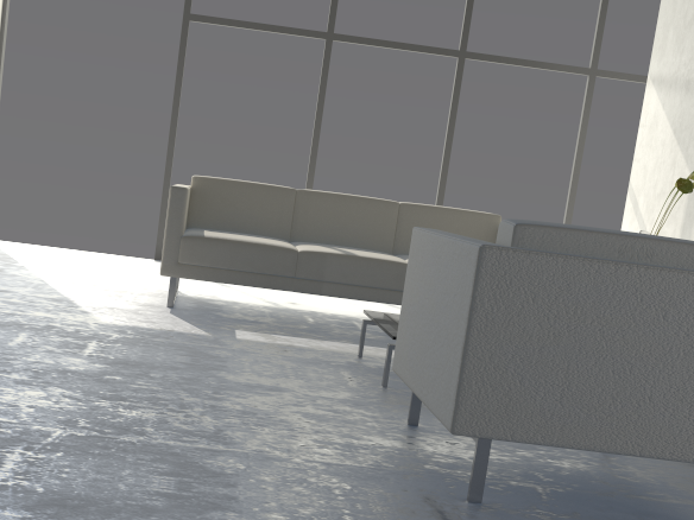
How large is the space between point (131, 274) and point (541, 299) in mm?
4329

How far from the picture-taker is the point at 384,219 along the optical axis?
19.0 ft

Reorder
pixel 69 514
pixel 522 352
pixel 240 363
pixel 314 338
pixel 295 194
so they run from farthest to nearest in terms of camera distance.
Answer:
pixel 295 194
pixel 314 338
pixel 240 363
pixel 522 352
pixel 69 514

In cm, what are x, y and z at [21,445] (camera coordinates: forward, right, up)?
(234, -74, -43)

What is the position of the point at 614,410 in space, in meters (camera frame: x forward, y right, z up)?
(2.45, 0.61, -0.34)

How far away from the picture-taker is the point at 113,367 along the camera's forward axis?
3.41 metres

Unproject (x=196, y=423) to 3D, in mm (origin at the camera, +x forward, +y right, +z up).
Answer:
(2812, -406, -442)

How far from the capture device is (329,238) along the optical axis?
5760 millimetres

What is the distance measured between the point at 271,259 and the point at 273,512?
303cm

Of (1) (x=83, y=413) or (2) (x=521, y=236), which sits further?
(1) (x=83, y=413)

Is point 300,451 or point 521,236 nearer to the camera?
point 521,236

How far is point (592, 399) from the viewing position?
244 centimetres

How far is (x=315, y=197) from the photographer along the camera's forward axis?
5.73 meters

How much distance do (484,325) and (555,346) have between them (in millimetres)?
170

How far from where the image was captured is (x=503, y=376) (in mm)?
2413

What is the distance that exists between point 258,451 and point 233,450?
7cm

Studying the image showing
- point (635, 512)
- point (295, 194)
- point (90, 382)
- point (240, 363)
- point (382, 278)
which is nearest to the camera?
point (635, 512)

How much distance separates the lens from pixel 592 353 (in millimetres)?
2435

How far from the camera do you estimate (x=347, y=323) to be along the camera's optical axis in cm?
546

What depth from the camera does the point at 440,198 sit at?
7807mm

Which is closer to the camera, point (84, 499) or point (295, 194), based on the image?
point (84, 499)

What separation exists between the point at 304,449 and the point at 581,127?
567 cm

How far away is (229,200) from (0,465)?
11.8ft
